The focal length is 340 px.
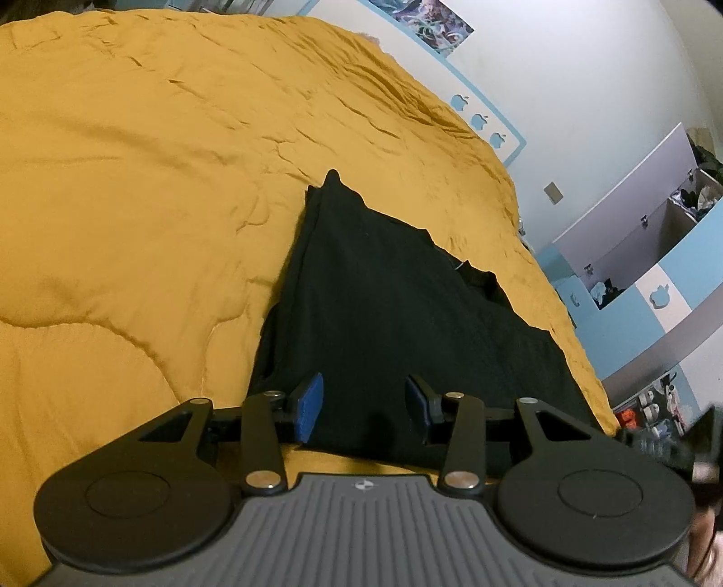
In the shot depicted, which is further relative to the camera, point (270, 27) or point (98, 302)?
point (270, 27)

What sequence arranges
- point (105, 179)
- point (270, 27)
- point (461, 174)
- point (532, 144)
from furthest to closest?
point (532, 144) → point (461, 174) → point (270, 27) → point (105, 179)

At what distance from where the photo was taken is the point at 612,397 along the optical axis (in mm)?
1635

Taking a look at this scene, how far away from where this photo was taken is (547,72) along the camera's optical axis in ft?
5.076

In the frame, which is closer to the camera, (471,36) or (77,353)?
(77,353)

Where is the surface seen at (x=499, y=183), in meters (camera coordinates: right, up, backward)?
(0.748, 0.653, -1.707)

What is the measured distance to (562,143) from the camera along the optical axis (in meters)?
1.836

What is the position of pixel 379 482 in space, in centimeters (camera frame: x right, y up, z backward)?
(0.3, -3.8, -6.3)

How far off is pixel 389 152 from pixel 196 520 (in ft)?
2.752

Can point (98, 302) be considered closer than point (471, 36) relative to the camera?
Yes

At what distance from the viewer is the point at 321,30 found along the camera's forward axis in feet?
3.938

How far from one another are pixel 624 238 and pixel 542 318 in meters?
1.732

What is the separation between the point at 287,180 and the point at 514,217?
163.5cm

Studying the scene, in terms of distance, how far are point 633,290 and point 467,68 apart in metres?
1.651

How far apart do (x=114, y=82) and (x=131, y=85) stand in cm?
2.2

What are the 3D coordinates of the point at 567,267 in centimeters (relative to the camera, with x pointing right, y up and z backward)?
(140.8, 22.7, -205.7)

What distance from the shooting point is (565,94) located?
1614mm

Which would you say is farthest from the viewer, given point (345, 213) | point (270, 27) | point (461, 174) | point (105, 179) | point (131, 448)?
point (461, 174)

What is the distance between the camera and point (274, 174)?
0.324m

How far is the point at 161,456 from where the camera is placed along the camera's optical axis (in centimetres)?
6.2

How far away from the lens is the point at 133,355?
0.329ft

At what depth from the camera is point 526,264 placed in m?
1.084

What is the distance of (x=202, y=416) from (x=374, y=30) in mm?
2105
